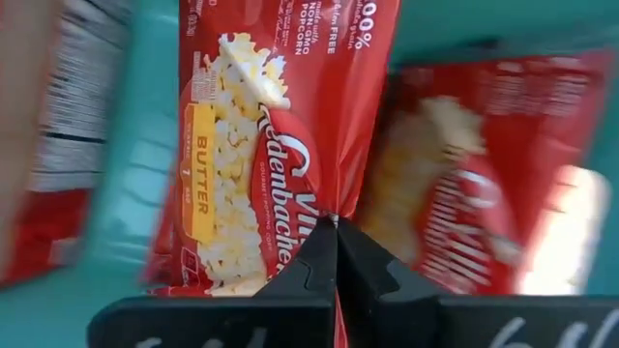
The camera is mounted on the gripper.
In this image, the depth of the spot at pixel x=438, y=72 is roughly 16.7 centimetres.
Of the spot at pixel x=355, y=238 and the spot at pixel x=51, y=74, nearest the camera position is the spot at pixel x=355, y=238.
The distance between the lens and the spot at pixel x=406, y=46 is 17.9 centimetres.
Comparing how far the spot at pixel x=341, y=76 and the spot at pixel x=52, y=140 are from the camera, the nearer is the spot at pixel x=341, y=76.
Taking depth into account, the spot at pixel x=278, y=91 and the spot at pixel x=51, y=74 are 15.3 centimetres apart.
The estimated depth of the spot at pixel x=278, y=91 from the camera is 11.2 centimetres.
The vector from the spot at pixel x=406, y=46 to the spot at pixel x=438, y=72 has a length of 2.6 centimetres.
